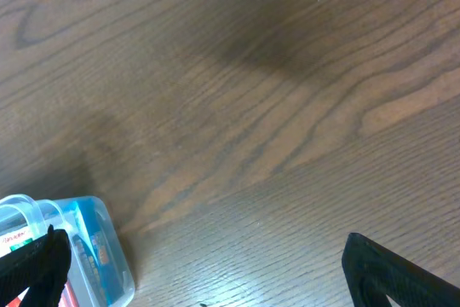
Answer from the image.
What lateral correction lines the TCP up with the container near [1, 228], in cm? 16.6 cm to the left
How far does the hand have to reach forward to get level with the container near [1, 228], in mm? 102 mm
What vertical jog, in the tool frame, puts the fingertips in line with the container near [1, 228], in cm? 7.7 cm down
